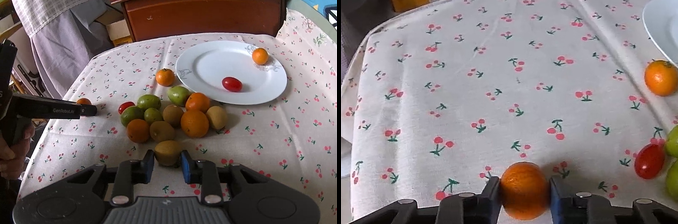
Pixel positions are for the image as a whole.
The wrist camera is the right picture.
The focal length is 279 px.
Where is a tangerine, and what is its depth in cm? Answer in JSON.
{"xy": [524, 190], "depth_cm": 13.2}
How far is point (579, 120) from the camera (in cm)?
20.4
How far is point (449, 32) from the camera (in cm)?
27.8
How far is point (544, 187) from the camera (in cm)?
13.6
